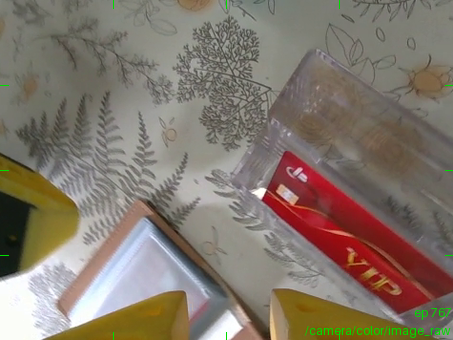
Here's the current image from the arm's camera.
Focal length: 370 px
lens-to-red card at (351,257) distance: 173 millimeters
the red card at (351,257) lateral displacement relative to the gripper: Right by 58 millimeters
